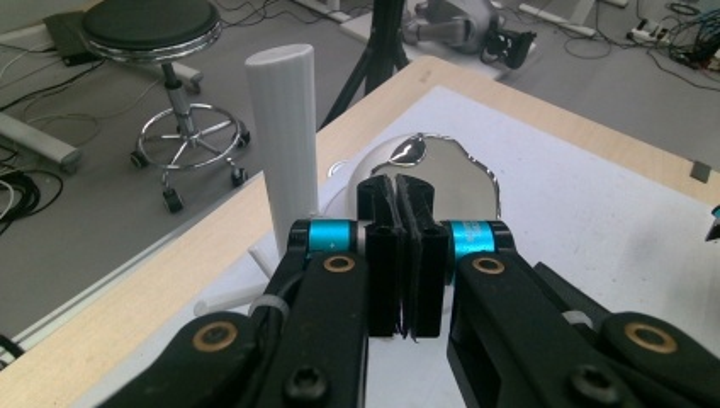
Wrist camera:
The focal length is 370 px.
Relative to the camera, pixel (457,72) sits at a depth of 64.2 cm.
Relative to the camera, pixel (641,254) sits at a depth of 39.4 cm.
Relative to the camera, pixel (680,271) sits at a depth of 38.4 cm.
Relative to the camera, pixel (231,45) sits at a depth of 184.6 cm.
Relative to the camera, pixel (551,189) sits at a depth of 44.7 cm.
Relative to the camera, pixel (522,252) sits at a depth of 38.2 cm.
